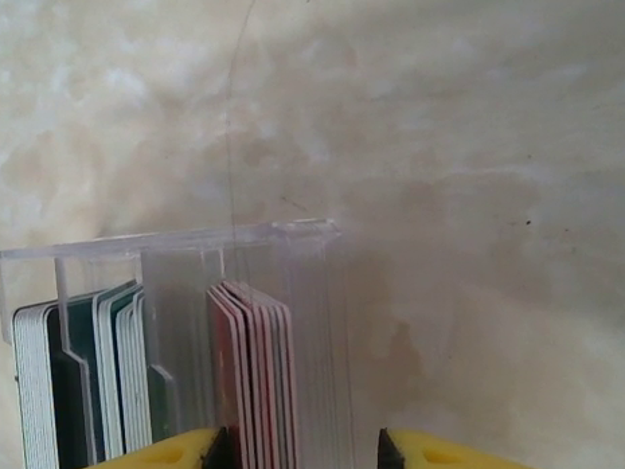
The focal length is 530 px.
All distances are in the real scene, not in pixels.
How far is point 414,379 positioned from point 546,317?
0.035 m

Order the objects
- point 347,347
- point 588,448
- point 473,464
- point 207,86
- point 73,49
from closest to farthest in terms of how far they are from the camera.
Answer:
point 473,464
point 588,448
point 347,347
point 207,86
point 73,49

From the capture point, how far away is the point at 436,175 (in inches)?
5.09

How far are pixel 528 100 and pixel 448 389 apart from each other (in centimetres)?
7.0

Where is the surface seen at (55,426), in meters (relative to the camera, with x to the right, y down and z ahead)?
(-0.059, 0.044, 0.119)

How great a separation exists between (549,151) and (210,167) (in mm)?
94

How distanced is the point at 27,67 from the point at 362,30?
0.447 feet

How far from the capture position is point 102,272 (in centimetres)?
18.2

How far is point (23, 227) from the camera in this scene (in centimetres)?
20.4

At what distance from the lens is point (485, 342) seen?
0.408 feet

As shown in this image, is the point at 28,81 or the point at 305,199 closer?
the point at 305,199

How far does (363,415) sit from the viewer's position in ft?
0.456

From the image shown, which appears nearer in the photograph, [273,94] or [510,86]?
[510,86]

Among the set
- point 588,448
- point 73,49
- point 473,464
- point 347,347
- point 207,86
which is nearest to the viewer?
point 473,464

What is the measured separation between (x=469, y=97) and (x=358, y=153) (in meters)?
0.030

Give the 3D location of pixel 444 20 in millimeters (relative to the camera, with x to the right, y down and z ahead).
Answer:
(31, -51, 128)

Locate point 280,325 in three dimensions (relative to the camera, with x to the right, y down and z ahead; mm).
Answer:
(-5, 15, 85)

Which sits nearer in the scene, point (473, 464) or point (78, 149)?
point (473, 464)

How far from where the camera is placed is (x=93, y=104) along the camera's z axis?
18.4cm

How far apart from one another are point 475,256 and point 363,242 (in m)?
0.028

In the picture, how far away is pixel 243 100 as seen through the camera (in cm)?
15.4

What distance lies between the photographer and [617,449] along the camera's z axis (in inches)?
4.41

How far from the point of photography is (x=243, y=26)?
154mm
